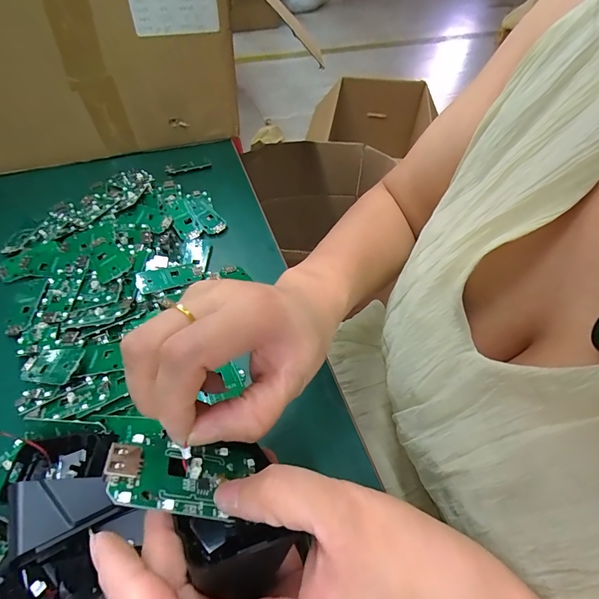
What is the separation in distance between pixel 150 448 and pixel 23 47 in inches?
18.52

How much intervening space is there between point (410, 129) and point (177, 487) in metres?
2.00

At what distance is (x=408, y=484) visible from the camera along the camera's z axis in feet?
0.91

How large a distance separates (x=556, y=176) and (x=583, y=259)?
0.04 m

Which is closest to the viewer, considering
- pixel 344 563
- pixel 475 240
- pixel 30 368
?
pixel 344 563

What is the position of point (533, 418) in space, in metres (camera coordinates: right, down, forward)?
(0.092, 0.047, 0.141)

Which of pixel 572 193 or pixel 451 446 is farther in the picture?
pixel 451 446

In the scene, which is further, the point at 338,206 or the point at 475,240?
the point at 338,206

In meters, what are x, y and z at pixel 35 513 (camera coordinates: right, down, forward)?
(-0.154, 0.124, 0.209)

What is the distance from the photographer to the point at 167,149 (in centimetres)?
55.0

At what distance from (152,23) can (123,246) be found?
0.27 m

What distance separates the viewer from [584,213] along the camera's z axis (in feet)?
0.48

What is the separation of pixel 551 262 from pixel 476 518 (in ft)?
0.41

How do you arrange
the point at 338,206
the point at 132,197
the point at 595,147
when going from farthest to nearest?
the point at 338,206, the point at 132,197, the point at 595,147

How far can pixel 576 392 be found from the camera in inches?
5.03

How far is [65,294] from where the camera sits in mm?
357

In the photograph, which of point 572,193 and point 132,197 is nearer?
point 572,193

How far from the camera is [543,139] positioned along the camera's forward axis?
0.539 feet

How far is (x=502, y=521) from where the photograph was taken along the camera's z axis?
0.16 m

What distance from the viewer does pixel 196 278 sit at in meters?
0.37

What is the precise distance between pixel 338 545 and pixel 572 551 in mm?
91

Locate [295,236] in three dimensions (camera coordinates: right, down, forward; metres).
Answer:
(-0.012, -0.190, 1.078)

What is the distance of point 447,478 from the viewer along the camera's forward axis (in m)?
0.18
